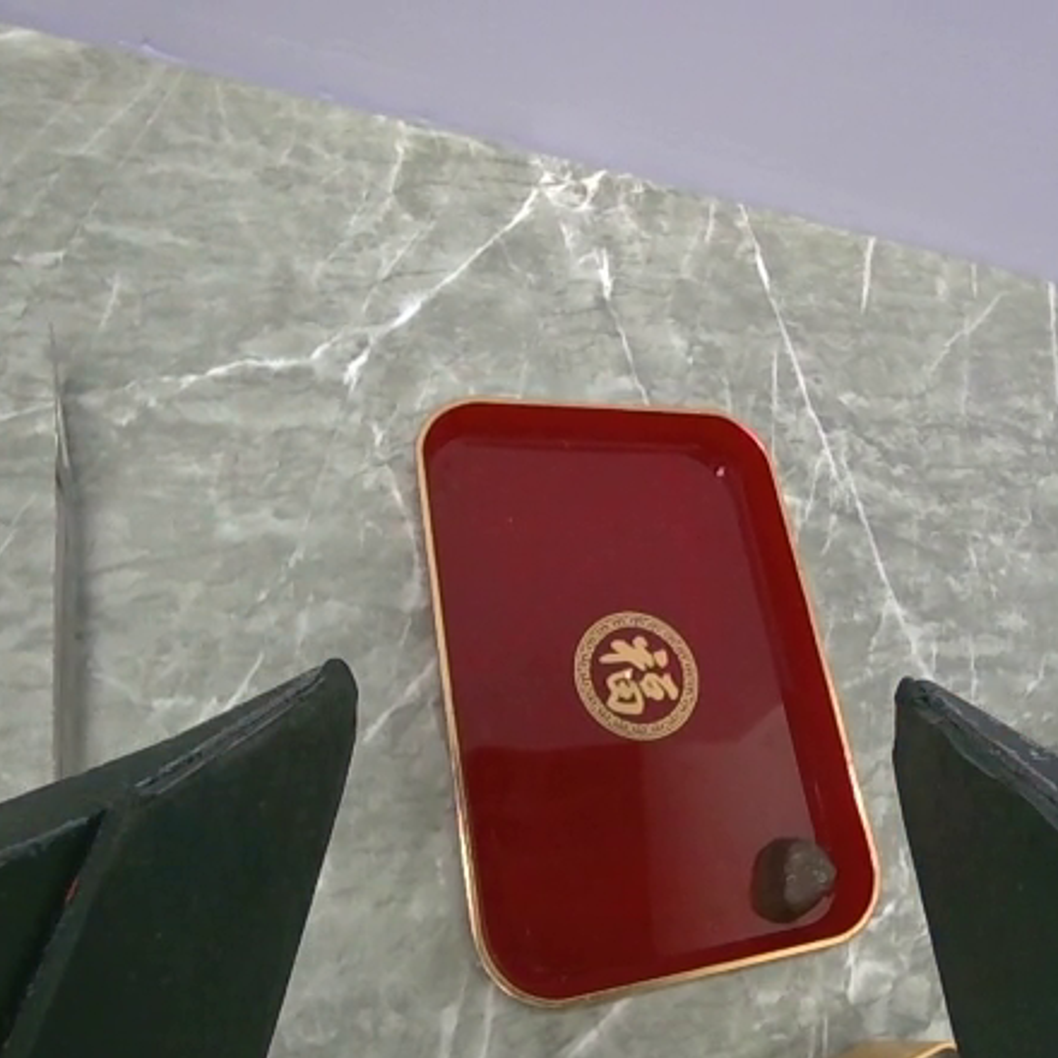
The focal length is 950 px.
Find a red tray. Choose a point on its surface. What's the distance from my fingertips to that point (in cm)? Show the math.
Where the fingertips would meet: pixel (620, 695), depth ≈ 14.9 cm
Red tray: pixel (648, 727), depth ≈ 38.8 cm
Forward = object depth − fingertip depth = 38.8 − 14.9 = 23.9 cm
Right of the fingertips ≈ 0.2 cm
Down from the fingertips ≈ 4.2 cm
Straight-line distance = √(forward² + right² + down²) = √(23.9² + 0.2² + 4.2²) = 24.3 cm
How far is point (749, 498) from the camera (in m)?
0.452
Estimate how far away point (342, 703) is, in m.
0.147
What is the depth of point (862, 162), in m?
0.537
